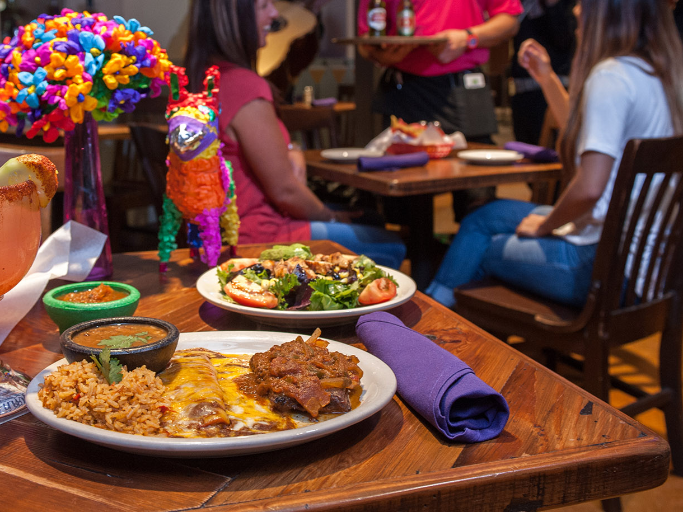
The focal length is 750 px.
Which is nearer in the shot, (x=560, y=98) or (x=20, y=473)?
(x=20, y=473)

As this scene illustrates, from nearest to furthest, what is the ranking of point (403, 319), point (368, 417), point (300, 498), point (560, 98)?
point (300, 498)
point (368, 417)
point (403, 319)
point (560, 98)

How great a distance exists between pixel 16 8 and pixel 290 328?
4170 millimetres

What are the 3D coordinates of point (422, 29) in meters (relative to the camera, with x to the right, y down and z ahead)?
(0.39, -1.09, 3.66)

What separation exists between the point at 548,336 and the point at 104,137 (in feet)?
8.28

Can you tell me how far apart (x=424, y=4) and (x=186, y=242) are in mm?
2603

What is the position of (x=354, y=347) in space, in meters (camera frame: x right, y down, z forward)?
(0.01, 0.11, 0.89)

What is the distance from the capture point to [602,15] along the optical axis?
237 cm

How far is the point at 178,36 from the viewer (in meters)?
5.38

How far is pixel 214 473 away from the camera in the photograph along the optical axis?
25.4 inches

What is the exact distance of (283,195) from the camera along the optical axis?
2.39 metres

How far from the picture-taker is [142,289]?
1235 millimetres

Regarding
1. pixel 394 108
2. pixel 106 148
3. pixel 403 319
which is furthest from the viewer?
pixel 106 148

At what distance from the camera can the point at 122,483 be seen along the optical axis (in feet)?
2.05

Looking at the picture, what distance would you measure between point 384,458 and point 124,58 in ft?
2.53

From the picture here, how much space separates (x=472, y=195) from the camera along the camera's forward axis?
13.1ft

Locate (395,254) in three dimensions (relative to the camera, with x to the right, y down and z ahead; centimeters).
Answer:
(18, 0, 263)

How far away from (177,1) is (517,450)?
5.19 meters

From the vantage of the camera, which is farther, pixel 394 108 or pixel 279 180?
pixel 394 108

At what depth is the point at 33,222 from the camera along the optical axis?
30.9 inches

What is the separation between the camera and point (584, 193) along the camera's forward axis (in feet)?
7.20

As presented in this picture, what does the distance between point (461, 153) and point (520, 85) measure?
1921 mm

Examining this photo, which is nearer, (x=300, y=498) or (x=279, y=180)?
(x=300, y=498)
